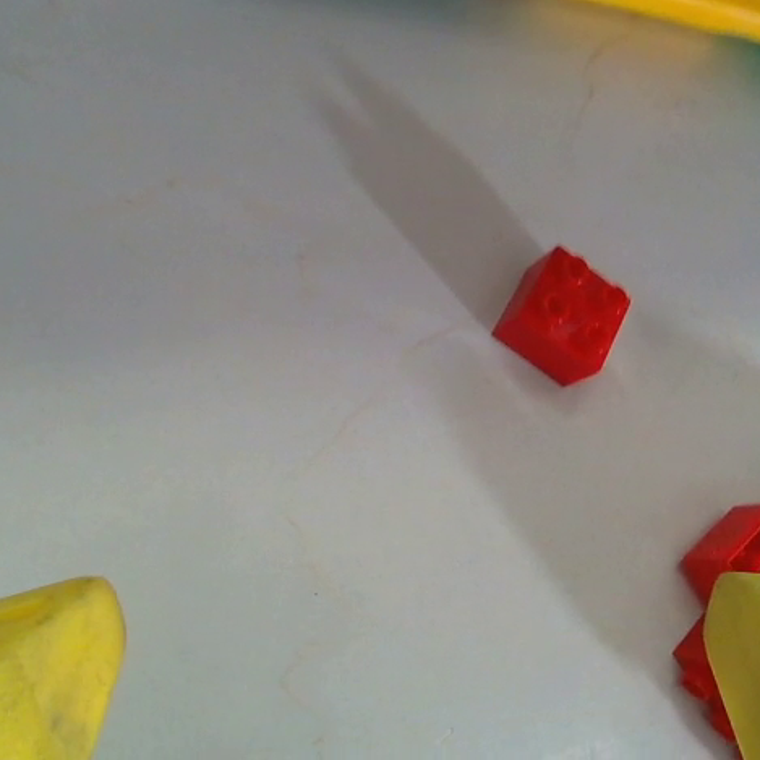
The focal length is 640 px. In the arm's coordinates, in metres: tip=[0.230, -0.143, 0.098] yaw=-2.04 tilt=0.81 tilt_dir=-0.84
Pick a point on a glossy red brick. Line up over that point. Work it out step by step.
Glossy red brick: at (561, 320)
Where the gripper would land: (300, 590)
Offset right in the picture: about 0.071 m
Offset up in the picture: about 0.077 m
Picture right, in the arm's axes = (cos(yaw), sin(yaw)) = (cos(-2.04), sin(-2.04)) = (-0.452, -0.892)
Picture up, in the arm's axes = (-sin(yaw), cos(yaw)) = (0.892, -0.452)
Move = offset right * picture right + offset up * picture up = 0.071 * (-0.452, -0.892) + 0.077 * (0.892, -0.452) = (0.037, -0.098) m
New position = tip + move = (0.230, -0.143) + (0.037, -0.098) = (0.267, -0.241) m
Distance to move = sqrt(0.037^2 + (-0.098)^2) = 0.105 m
Lined up already (within 0.02 m)? 0.105 >= 0.02, so no
